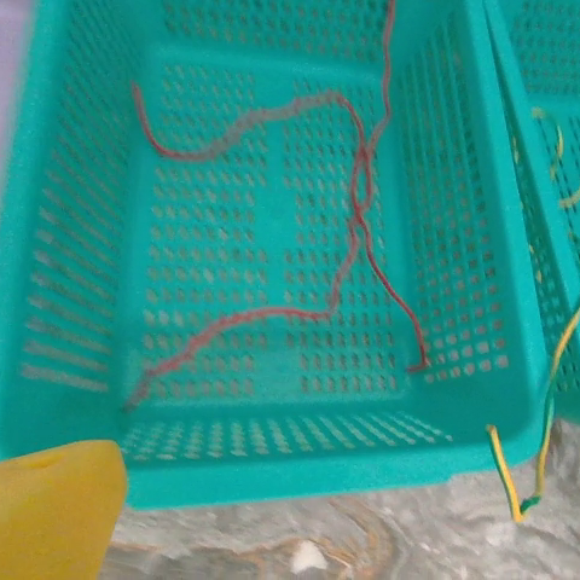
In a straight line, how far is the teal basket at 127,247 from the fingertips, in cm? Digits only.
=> 26.8
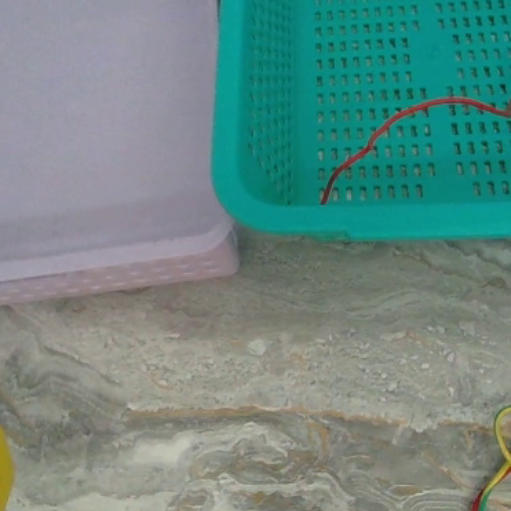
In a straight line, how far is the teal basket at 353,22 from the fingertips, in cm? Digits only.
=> 38.1
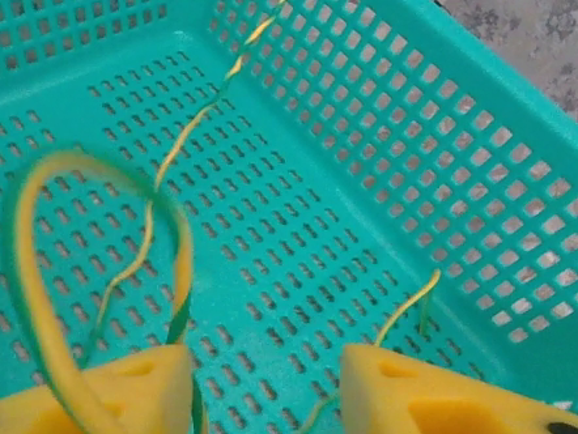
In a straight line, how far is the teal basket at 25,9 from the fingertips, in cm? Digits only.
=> 23.3
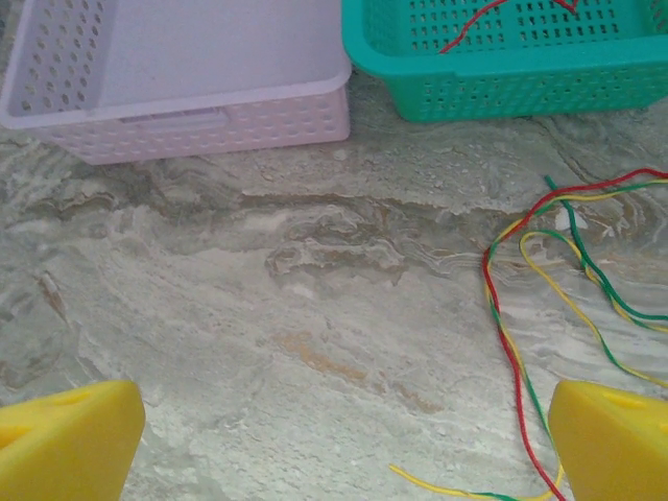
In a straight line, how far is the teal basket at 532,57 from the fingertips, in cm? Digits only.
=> 21.3
